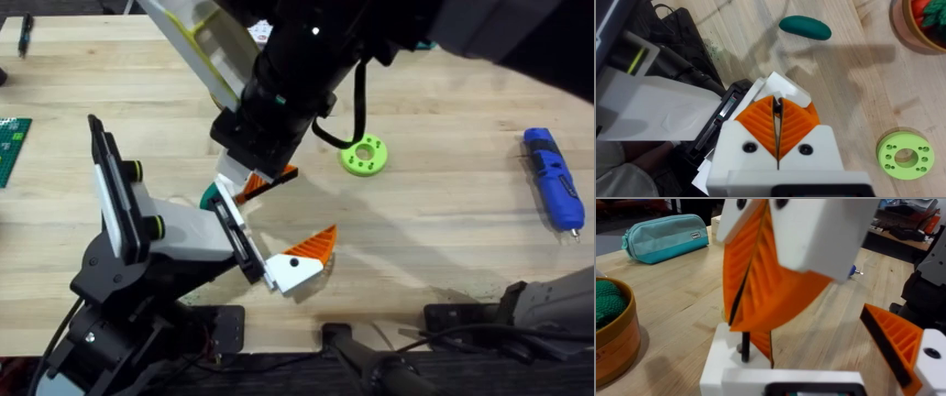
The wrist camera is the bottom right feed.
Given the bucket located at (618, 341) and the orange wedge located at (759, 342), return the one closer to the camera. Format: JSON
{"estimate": "orange wedge"}
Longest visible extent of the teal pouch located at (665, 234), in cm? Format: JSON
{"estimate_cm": 22.1}
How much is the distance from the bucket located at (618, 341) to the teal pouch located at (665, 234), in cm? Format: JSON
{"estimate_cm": 35.7}
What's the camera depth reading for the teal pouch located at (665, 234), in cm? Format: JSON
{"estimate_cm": 51.2}
